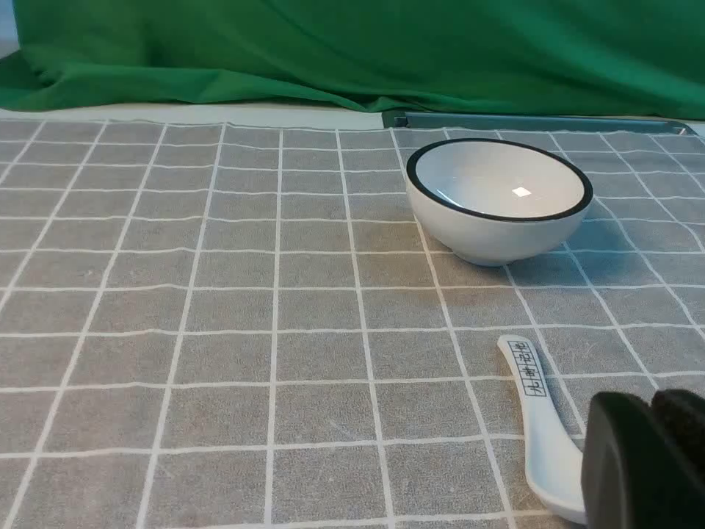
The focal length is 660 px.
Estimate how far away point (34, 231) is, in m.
0.42
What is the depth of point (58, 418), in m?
0.30
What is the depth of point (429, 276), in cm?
40.7
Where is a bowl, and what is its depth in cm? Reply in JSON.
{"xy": [498, 193], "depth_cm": 44.7}
